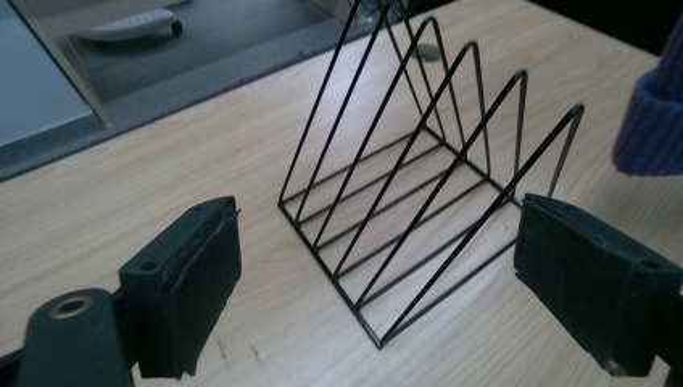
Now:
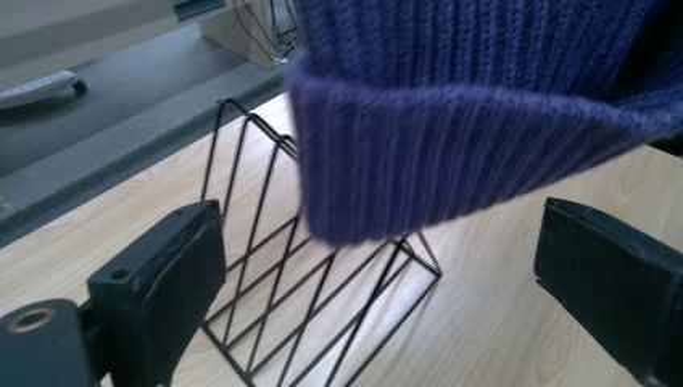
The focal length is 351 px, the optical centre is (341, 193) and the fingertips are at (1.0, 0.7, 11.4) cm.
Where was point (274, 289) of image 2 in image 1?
[379, 197]
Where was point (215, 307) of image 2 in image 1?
[310, 209]
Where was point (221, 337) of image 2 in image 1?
[313, 239]
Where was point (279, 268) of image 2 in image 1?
[388, 178]
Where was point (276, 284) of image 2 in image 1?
[382, 193]
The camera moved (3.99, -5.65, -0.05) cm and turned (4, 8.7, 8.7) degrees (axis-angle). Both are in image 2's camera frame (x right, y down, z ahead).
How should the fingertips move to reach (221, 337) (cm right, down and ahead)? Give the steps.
In image 1: (313, 239)
Lens distortion: small
Without the rotation = (313, 239) rotated by (-4, -8.7, -8.7) degrees = (267, 273)
Parallax in y = 273 - 337 = -64 px
Pixels from centre = 273 - 193 = 80 px
Depth = (focal length * move down - pixels from centre * move ahead) / parallax = (351 * (-5.65) - 80 * (-0.05)) / (-64) = (-1983.15 - (-4)) / (-64) = -1979.15 / (-64) = 30.9 cm
Right of the camera ≈ -10.7 cm
Down from the camera ≈ 12.8 cm
From the fingertips = (right, down, depth) - fingertips = (-10.7, 12.8, 30.9) - (1.0, 0.7, 11.4) = (-11.7, 12.1, 19.5) cm
Would the fingertips close on that exact spot? no
